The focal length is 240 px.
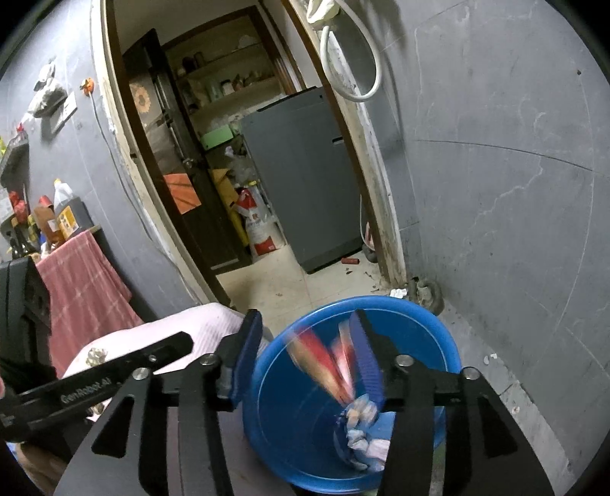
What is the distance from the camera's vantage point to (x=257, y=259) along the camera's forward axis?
167.5 cm

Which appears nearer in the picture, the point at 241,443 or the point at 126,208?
the point at 241,443

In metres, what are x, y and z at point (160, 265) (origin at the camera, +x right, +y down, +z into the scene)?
(-0.496, 0.038, 0.709)

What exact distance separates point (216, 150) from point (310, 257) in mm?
1067

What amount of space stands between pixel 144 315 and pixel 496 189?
1181mm

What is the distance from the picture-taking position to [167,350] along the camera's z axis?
13.2cm

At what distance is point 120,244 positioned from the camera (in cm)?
64.6

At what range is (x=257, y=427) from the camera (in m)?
0.225

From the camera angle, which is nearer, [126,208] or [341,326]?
[341,326]

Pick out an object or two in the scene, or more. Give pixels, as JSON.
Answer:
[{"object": "red cloth", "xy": [79, 275]}]

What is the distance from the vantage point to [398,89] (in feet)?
1.659

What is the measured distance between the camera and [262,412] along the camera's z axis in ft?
0.835

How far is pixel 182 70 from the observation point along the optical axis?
130.7 centimetres

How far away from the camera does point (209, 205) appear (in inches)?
56.79

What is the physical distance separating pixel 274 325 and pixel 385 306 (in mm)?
787

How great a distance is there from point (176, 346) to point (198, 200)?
1.464 m

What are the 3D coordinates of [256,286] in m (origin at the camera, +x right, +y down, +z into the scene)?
(-0.273, 0.192, 1.365)

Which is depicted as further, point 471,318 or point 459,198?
point 471,318
